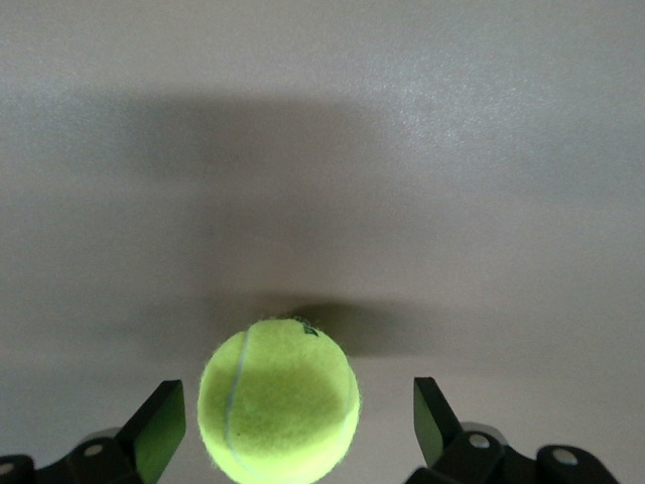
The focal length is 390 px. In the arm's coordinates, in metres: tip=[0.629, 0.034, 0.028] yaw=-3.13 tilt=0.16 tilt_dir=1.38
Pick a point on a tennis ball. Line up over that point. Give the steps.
Tennis ball: pixel (278, 403)
Going straight down, the gripper lands at: (299, 385)
Error right in the picture ≈ -0.005 m
Error up in the picture ≈ 0.010 m, after correcting for the viewing angle (in raw pixels, the point is below the landing spot)
Picture right, in the arm's axes = (cos(yaw), sin(yaw)) = (cos(-3.13), sin(-3.13)) = (-1.000, -0.012)
Picture up, in the arm's axes = (-sin(yaw), cos(yaw)) = (0.012, -1.000)
Move = error right × picture right + error up × picture up = -0.005 × (-1.000, -0.012) + 0.010 × (0.012, -1.000) = (0.005, -0.010) m
Target = tip + move = (0.629, 0.034) + (0.005, -0.010) = (0.634, 0.024) m
Distance to move = √(0.005² + (-0.010)²) = 0.011 m
Lined up before moving (within 0.02 m)? 0.011 < 0.02, so yes
